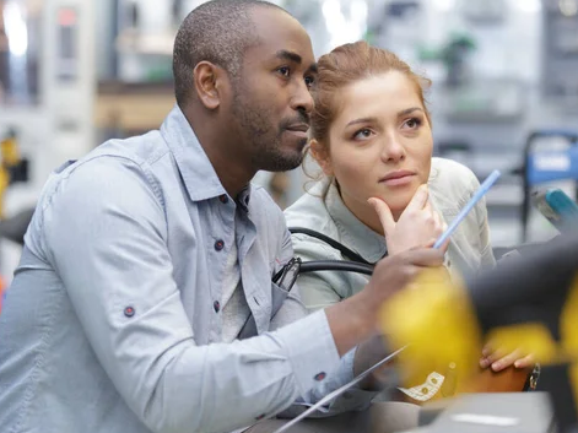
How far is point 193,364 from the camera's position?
1365 millimetres

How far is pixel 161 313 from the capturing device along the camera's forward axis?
4.68ft

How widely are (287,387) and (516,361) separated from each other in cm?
61

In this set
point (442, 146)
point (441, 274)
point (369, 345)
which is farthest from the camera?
point (442, 146)

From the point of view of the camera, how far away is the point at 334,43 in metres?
7.28

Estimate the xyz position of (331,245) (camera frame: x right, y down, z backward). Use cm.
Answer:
(9, 6, -208)

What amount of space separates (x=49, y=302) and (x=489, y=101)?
7.35m

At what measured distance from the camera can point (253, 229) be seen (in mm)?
1838

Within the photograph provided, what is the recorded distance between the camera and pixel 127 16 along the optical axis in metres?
9.12

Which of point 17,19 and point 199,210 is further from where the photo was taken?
point 17,19

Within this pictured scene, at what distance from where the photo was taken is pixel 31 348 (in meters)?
1.61

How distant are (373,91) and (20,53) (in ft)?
23.7

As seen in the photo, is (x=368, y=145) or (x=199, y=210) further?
(x=368, y=145)

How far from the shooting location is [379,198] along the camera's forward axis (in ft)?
6.59

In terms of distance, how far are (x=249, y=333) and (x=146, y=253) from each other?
0.40 m

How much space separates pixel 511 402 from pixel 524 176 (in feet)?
13.6

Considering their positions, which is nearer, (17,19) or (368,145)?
(368,145)

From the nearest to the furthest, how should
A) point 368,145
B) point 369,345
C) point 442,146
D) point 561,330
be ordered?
point 561,330 < point 369,345 < point 368,145 < point 442,146

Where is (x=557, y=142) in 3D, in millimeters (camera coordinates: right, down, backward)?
(2156, -590, -8444)

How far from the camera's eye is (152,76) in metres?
8.90

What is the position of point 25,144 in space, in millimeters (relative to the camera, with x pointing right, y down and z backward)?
(-2166, -594, -8607)

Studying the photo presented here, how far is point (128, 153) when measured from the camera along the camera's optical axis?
5.41ft

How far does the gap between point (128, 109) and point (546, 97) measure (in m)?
3.46
